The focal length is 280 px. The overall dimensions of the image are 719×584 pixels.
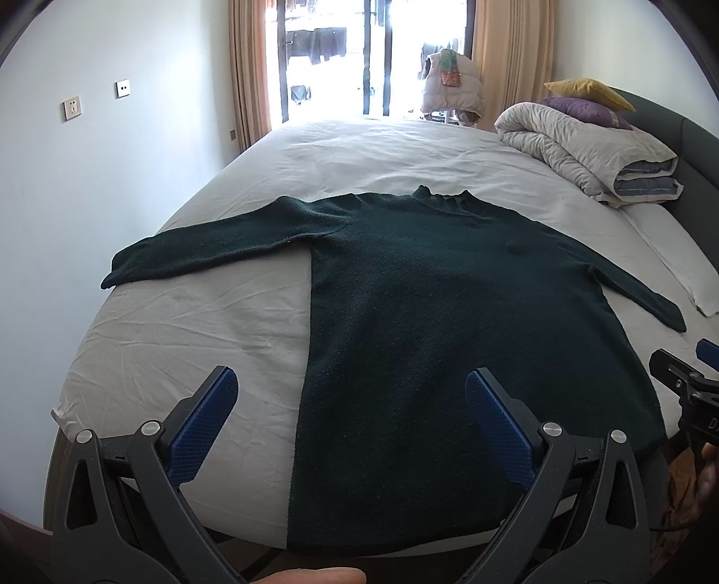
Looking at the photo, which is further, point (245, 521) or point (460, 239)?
point (460, 239)

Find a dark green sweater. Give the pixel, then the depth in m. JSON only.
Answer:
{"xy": [449, 314], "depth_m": 0.274}

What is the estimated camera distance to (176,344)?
0.802 ft

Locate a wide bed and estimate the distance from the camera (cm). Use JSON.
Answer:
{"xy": [359, 152], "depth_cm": 79.3}

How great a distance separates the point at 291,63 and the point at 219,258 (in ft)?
8.67

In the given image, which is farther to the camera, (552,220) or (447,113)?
(447,113)

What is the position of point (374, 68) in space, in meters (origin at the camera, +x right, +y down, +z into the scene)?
(0.181, -2.096, 1.928)

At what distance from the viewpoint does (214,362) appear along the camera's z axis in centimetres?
23.4

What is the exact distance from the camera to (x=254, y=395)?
0.693 feet

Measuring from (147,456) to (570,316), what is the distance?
401mm

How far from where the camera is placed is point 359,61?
1.89 meters

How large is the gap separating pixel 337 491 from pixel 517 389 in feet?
0.56

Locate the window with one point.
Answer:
(332, 54)

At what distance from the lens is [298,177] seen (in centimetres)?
62.7

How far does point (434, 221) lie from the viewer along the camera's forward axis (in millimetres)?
427

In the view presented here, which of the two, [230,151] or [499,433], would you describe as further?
[230,151]

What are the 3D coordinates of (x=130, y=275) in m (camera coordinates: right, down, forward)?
(-0.335, -0.033, 0.318)

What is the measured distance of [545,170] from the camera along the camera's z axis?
934mm

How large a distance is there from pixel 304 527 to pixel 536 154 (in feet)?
5.25

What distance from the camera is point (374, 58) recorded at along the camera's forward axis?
1.85 metres
